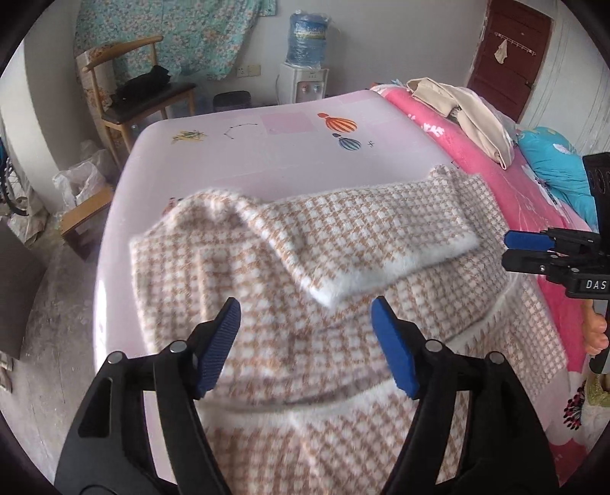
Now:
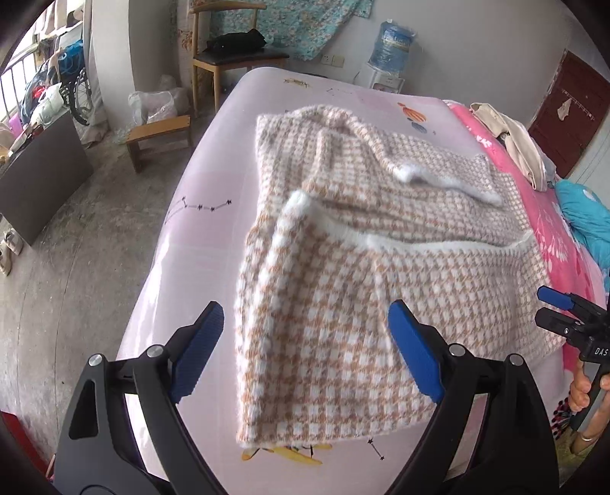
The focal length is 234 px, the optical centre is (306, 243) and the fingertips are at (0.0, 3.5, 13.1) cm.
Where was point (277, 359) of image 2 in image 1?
out of view
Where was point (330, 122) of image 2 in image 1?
[216, 215]
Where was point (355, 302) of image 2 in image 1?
[294, 480]
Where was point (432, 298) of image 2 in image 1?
[385, 452]
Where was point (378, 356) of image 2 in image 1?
out of view
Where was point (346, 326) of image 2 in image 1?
out of view
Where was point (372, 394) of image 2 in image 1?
out of view
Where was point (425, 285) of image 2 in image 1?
[374, 442]
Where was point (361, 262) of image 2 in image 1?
[290, 443]
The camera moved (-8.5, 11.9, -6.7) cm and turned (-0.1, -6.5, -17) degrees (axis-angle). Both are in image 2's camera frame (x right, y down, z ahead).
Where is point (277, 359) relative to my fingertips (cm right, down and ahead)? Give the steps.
Match in image 1: out of view, so can't triangulate
Depth by eye ~ 13.6 cm
Right of the camera ~ -1.9 cm
Down from the camera ~ 7.5 cm
Offset = (right, down, depth) - fingertips = (-1.9, 7.5, 13.6) - (0.0, 3.5, 13.1) = (-1.9, 4.0, 0.5) cm
Would the fingertips close on that exact spot? no
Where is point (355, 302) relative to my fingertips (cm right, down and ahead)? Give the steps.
Match in image 1: (294, 480)
Lens distortion: too large to triangulate
Depth by eye ~ 16.8 cm
Right of the camera ~ 3.6 cm
Down from the camera ~ 4.4 cm
Offset = (right, down, depth) - fingertips = (3.6, 4.4, 16.8) - (0.0, 3.5, 13.1) = (3.6, 0.9, 3.7) cm
Would the fingertips close on that exact spot? no
